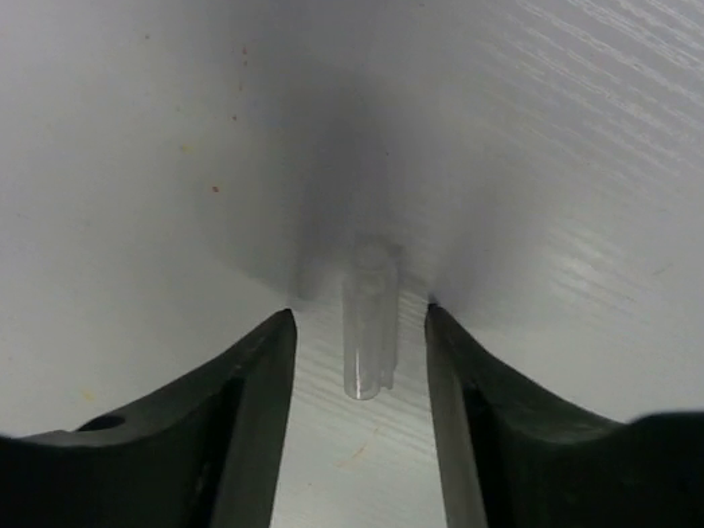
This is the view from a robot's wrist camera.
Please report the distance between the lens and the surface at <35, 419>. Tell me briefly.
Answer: Estimated at 22.1 cm.
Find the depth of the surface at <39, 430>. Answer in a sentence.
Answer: The depth is 22.5 cm.
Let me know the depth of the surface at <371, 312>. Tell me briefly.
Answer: Close to 15.6 cm.
